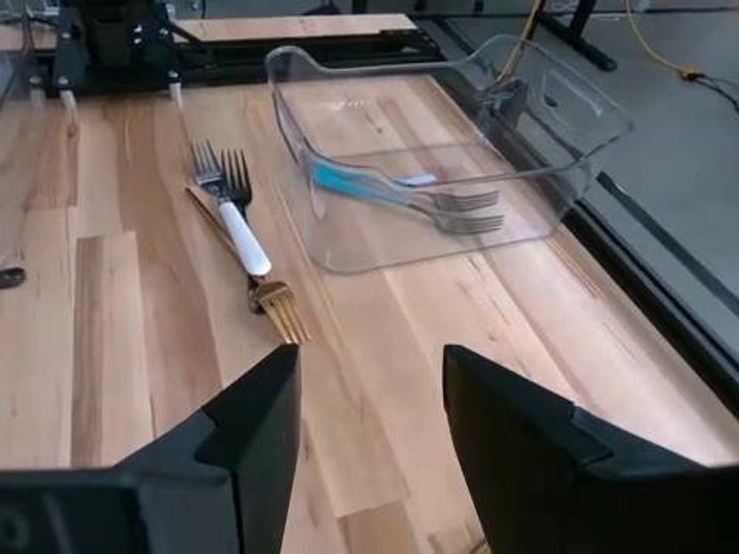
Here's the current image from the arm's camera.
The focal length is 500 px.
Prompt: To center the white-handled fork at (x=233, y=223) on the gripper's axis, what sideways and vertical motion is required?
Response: 8.9 centimeters to the left / 4.4 centimeters down

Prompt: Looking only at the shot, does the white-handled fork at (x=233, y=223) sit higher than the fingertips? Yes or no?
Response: Yes

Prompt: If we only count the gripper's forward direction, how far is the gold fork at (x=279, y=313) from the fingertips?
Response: Approx. 21.9 centimeters

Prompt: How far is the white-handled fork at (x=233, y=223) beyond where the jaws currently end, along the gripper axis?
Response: Approx. 28.6 centimeters

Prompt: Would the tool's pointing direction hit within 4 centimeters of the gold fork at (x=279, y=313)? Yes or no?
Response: No

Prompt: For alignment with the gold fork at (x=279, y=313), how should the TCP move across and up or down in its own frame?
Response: 4.7 centimeters to the left / 9.0 centimeters down

